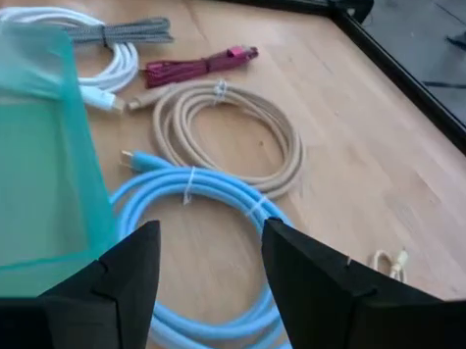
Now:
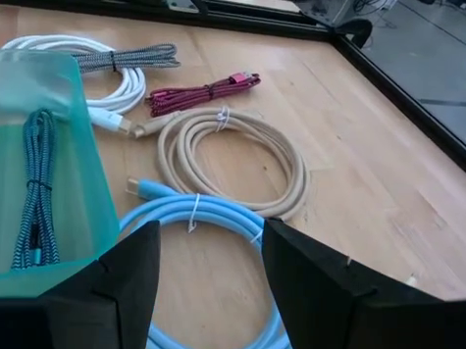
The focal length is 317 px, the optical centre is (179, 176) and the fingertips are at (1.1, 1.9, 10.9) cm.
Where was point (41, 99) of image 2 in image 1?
[30, 77]
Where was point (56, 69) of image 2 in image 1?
[46, 44]
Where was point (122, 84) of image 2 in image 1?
[113, 61]
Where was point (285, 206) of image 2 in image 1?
[281, 180]
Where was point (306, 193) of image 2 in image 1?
[302, 169]
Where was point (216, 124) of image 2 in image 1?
[213, 98]
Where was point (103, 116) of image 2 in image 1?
[95, 95]
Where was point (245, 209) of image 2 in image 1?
[241, 183]
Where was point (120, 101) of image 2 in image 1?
[112, 79]
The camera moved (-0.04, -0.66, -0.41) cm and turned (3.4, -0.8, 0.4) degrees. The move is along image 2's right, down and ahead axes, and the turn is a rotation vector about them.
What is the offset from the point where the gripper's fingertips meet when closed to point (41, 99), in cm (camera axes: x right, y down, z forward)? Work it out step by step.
Same point in image 1: (30, 77)
Lens distortion: small
Without the rotation = (30, 77) rotated by (-3.4, 0.8, -0.4) degrees = (37, 99)
Parallax in x = 37 - 41 = -4 px, too small to triangulate
Depth ≈ 27.8 cm
Right of the camera = (x - centre x) · depth / focal length = (41 - 179) · 27.8 / 317 = -12.1 cm
Down from the camera = (y - centre y) · depth / focal length = (99 - 176) · 27.8 / 317 = -6.8 cm
From the fingertips = (right, down, depth) - fingertips = (-12.1, -6.8, 27.8) - (1.1, 1.9, 10.9) = (-13.2, -8.7, 16.9) cm
Between the fingers? no
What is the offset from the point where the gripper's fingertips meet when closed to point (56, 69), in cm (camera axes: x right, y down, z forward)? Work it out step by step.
Same point in image 1: (46, 44)
Lens distortion: small
Without the rotation = (46, 44) rotated by (-3.4, 0.8, -0.4) degrees = (53, 67)
Parallax in x = 53 - 56 = -3 px, too small to triangulate
Depth ≈ 25.7 cm
Right of the camera = (x - centre x) · depth / focal length = (56 - 179) · 25.7 / 317 = -10.0 cm
Down from the camera = (y - centre y) · depth / focal length = (69 - 176) · 25.7 / 317 = -8.7 cm
From the fingertips = (right, down, depth) - fingertips = (-10.0, -8.7, 25.7) - (1.1, 1.9, 10.9) = (-11.1, -10.6, 14.8) cm
Between the fingers? no
